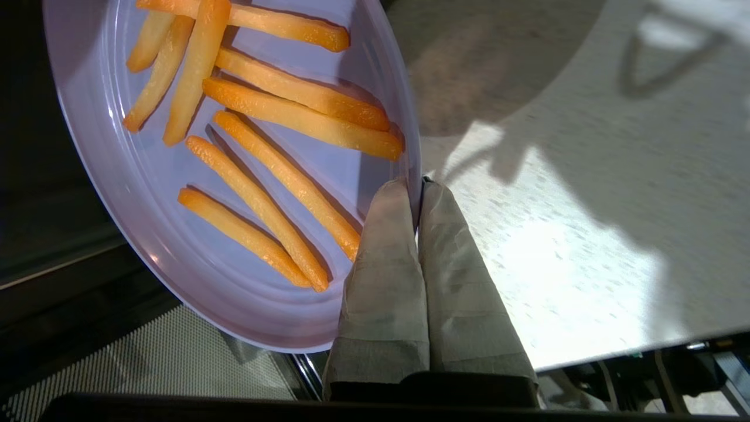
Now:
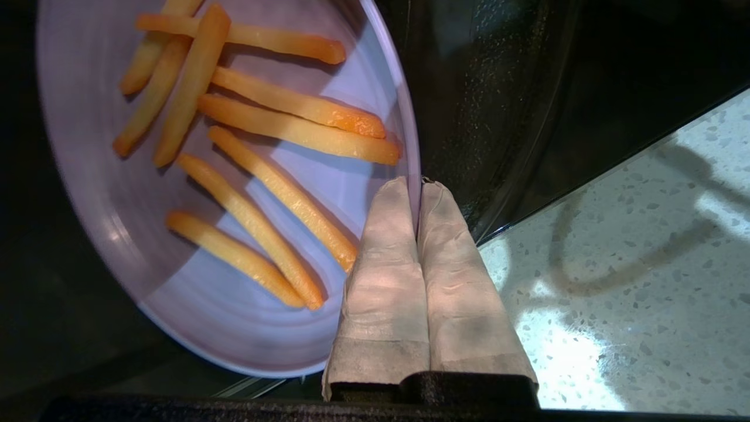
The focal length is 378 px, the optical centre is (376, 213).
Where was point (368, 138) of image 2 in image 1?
moved
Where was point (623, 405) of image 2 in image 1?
[472, 134]
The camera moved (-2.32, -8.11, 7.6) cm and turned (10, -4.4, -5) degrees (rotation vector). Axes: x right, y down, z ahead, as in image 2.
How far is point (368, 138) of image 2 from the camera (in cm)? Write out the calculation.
In image 1: it moved, so can't triangulate
Depth ~ 13.6 cm
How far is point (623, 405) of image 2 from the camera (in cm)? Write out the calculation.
In image 1: (472, 134)
Lens distortion: small
Corrected for the turn = (472, 134) rotated by (-10, 4.4, 5) degrees = (505, 210)
Disparity in y = 210 - 405 = -195 px
Pixels from centre = 210 - 213 = -3 px
Depth = (focal length * move down - pixels from centre * move ahead) / disparity = (378 * (-8.11) - (-3) * 7.6) / (-195) = (-3065.58 - (-22.8)) / (-195) = -3042.78 / (-195) = 15.6 cm
